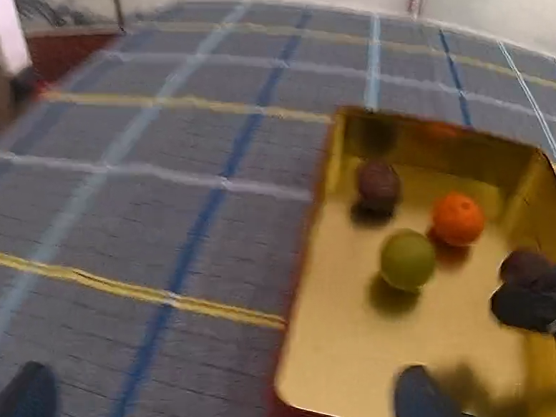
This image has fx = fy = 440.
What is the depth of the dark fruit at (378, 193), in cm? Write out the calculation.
Physical span ≈ 3.9 cm
Edge pixels: (378, 160), (378, 214)
Span in the image = 214 - 160 = 54 px
Distance from the camera = focal length * physical span / span in the image = 440 * 3.9 / 54 = 31.8 cm
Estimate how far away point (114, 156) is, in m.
0.38
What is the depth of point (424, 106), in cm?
41.6
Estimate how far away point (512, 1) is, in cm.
76.5
